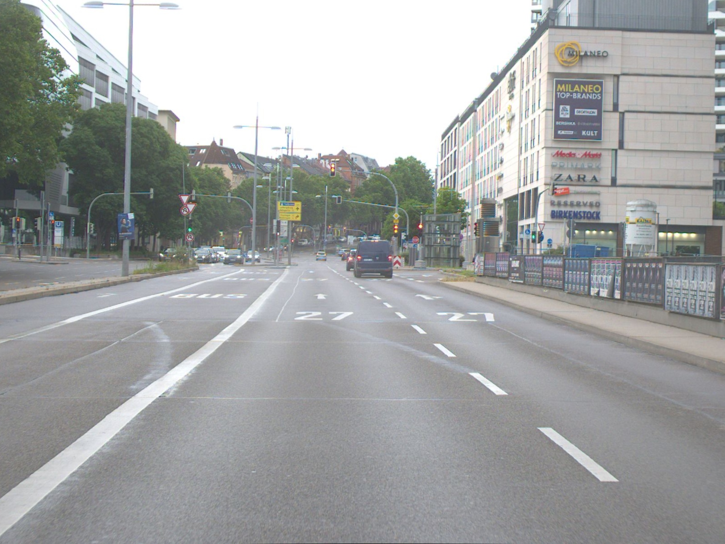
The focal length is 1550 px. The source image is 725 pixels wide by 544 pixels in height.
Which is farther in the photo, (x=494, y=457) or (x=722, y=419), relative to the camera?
(x=722, y=419)

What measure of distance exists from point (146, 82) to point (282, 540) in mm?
64335

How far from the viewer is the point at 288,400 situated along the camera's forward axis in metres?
16.0

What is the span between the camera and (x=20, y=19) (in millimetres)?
76752

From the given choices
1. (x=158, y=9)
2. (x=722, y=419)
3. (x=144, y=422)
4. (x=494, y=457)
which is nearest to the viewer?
(x=494, y=457)

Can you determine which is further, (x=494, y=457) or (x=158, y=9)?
(x=158, y=9)

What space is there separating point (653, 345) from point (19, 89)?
199 ft

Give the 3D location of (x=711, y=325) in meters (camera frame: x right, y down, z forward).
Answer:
(6.02, 0.92, 26.79)

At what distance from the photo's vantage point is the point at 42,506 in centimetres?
920

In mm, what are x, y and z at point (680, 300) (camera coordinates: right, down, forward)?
(5946, 524, 29044)

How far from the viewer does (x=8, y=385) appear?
57.6 feet

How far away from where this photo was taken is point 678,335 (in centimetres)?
2694

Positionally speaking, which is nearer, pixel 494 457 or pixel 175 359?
pixel 494 457

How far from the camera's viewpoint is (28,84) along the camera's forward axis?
78.0 meters

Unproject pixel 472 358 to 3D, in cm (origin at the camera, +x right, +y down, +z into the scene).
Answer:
(159, 124, 2244)

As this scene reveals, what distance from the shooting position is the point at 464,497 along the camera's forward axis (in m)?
9.72

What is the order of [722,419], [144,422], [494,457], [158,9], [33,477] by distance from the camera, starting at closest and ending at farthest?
[33,477] → [494,457] → [144,422] → [722,419] → [158,9]

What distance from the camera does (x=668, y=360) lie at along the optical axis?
22665 millimetres

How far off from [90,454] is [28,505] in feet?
7.68

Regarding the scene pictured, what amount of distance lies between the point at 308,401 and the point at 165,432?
2938mm

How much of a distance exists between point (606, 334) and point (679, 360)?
20.2 ft

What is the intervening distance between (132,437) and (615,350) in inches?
545

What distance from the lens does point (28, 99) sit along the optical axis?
7936 centimetres
